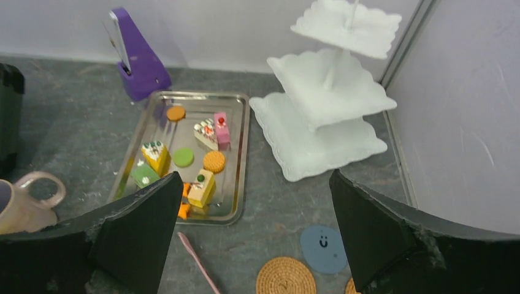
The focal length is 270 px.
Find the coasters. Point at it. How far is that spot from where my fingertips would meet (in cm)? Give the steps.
Where the fingertips would meet: pixel (255, 177), depth: about 15.0 cm
Coasters: pixel (284, 278), depth: about 43.9 cm
Forward = object depth - fingertip depth = 43.9 - 15.0 = 28.9 cm
Right of the fingertips: about 4.5 cm
Down from the fingertips: about 20.1 cm
Total distance = sqrt(forward^2 + right^2 + down^2) = sqrt(28.9^2 + 4.5^2 + 20.1^2) = 35.5 cm
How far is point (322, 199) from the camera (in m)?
0.530
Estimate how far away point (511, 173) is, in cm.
36.4
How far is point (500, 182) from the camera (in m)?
0.380
